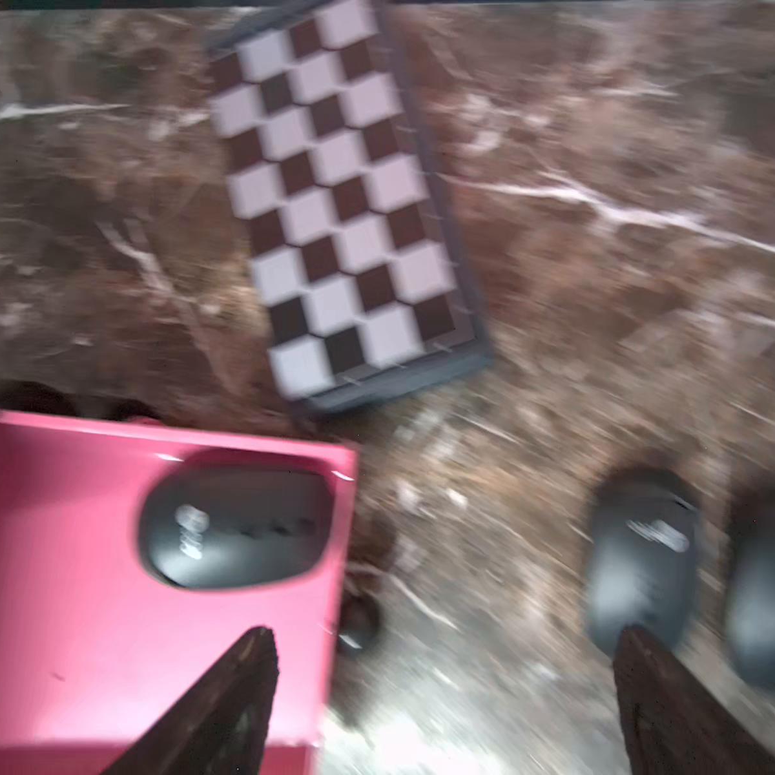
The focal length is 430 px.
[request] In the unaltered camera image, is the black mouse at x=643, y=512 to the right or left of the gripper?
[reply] right
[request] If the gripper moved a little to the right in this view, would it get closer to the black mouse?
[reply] yes
